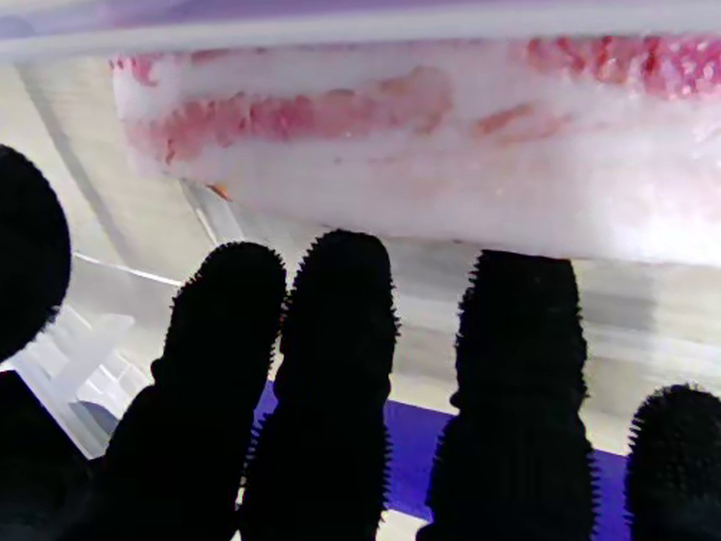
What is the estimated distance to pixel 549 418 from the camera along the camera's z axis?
120mm

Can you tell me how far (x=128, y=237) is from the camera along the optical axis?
240 millimetres

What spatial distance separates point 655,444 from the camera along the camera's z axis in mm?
131

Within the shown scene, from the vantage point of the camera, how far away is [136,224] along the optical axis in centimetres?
23.3
